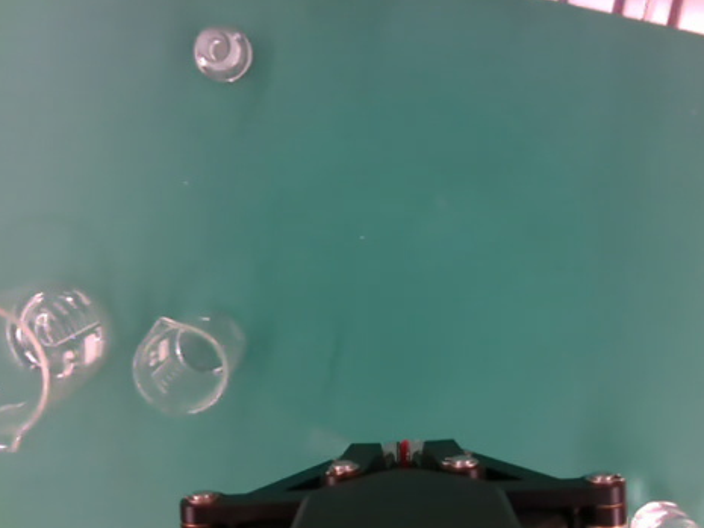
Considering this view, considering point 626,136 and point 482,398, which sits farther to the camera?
point 482,398

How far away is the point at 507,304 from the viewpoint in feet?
1.65

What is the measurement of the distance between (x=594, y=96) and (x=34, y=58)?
392 mm

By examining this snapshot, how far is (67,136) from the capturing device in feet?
1.65

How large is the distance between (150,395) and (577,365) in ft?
1.05

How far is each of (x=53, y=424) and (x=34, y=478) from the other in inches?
1.85

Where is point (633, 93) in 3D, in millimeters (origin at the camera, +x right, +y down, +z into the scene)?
(201, -123, 478)

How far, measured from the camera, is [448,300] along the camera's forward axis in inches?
19.89

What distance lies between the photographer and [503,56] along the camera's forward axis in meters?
0.48

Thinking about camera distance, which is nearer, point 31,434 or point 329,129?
point 329,129

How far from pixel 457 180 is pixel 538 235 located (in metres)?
0.07

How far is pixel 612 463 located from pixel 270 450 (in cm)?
26.5

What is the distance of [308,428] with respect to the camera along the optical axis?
524mm

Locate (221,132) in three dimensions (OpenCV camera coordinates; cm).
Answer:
(-9.2, -9.3, 49.7)

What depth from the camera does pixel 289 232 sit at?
504mm

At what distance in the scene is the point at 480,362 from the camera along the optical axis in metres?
0.51

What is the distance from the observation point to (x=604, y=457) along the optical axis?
1.692 ft

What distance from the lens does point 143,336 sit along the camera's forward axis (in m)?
0.52

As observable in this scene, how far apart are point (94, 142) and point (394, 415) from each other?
11.53 inches

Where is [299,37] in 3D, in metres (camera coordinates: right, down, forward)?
(-0.036, -0.158, 0.485)

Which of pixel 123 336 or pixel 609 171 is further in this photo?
pixel 123 336
